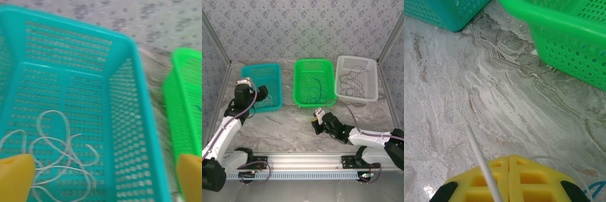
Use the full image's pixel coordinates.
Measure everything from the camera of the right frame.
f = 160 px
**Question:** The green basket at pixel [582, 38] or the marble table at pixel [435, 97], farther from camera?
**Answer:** marble table

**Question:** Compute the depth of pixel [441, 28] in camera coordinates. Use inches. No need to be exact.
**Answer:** 11

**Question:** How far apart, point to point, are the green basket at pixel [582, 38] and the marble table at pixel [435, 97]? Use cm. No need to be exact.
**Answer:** 19

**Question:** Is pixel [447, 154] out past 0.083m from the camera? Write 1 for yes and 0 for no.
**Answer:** 1

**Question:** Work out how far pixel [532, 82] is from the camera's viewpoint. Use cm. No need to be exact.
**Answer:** 20

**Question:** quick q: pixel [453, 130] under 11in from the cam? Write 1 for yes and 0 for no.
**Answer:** 1

